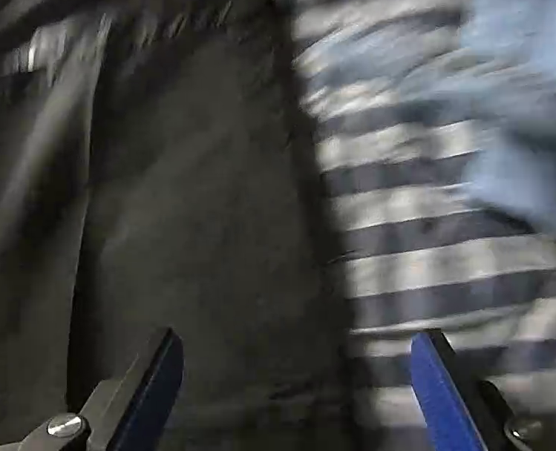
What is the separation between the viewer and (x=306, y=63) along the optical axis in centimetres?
19.2

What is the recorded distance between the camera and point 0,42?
243 millimetres

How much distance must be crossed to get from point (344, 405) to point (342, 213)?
0.069 meters

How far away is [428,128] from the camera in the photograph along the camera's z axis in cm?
16.5

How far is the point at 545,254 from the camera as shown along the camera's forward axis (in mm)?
138

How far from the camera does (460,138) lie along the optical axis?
0.158 metres

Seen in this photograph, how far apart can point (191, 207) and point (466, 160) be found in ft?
0.352

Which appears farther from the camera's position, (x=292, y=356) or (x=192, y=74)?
(x=192, y=74)

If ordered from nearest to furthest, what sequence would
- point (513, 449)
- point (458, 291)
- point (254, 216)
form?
point (513, 449)
point (458, 291)
point (254, 216)

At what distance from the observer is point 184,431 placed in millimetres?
154

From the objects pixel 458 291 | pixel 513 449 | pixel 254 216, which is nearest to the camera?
pixel 513 449

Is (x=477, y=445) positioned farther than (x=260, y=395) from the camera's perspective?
No

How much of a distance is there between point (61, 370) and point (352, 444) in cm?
12.3

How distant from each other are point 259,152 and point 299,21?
70 mm

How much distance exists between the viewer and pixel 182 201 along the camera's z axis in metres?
0.185

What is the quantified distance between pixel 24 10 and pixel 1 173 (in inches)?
4.34

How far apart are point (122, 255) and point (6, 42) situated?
180mm

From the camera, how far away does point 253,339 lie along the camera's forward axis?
16.0cm

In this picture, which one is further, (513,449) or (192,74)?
(192,74)

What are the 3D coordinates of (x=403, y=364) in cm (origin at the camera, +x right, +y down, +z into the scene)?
(4.2, 4.7, 14.6)

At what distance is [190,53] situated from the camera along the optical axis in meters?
0.209

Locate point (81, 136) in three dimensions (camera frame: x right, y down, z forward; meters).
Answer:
(-0.096, -0.043, 0.207)

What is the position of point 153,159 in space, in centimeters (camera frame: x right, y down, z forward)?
(-5.5, -2.9, 19.6)
